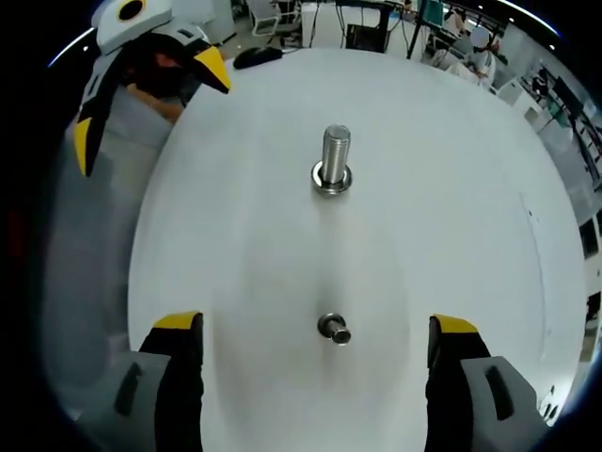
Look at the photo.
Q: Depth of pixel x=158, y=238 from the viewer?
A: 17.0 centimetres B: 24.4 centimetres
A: A
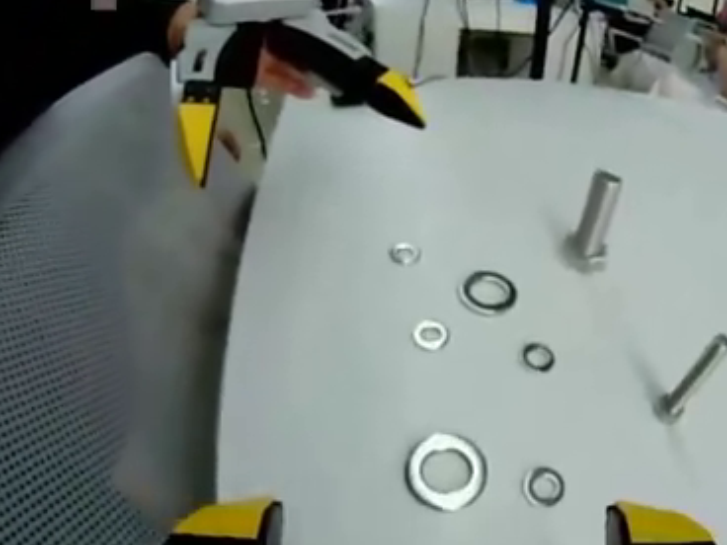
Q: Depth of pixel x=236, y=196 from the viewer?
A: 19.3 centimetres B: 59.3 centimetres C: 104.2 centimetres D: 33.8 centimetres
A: D
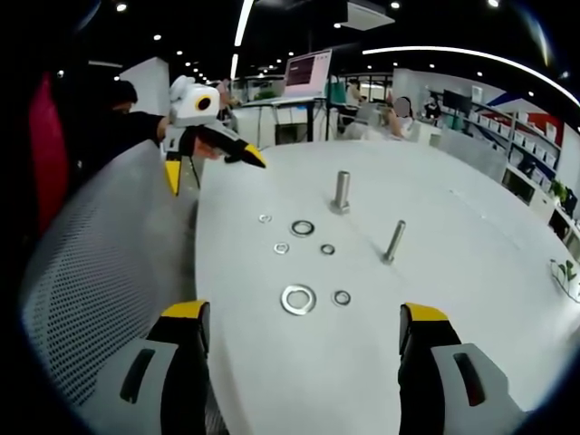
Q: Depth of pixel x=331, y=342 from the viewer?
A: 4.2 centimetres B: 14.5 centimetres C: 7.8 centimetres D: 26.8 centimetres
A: B
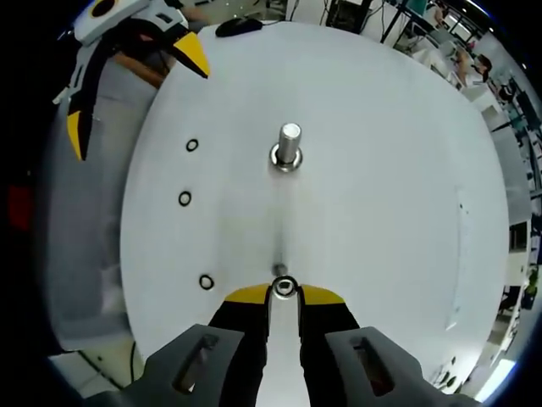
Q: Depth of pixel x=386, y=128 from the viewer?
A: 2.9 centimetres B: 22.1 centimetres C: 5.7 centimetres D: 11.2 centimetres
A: B
